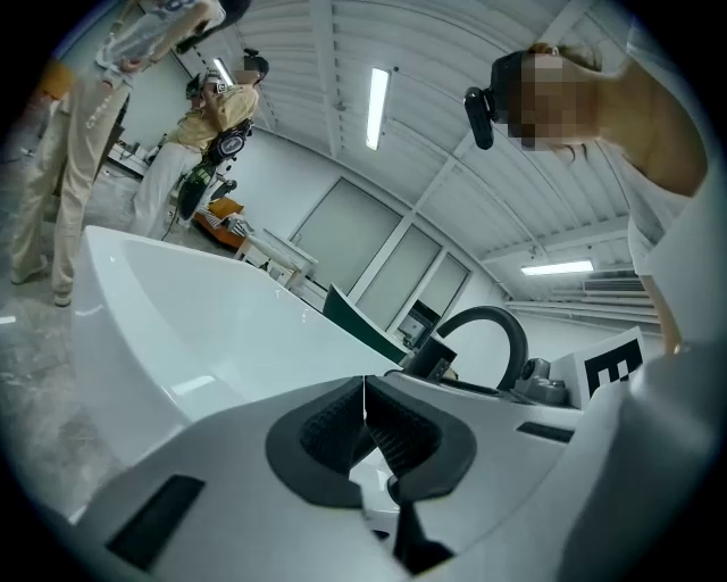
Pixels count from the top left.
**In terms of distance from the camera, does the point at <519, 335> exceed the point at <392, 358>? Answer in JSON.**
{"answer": false}

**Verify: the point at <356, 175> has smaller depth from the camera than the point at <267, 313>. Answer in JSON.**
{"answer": false}

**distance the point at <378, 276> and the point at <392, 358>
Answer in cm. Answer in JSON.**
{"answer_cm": 178}

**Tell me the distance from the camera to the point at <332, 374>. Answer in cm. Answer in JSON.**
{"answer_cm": 79}

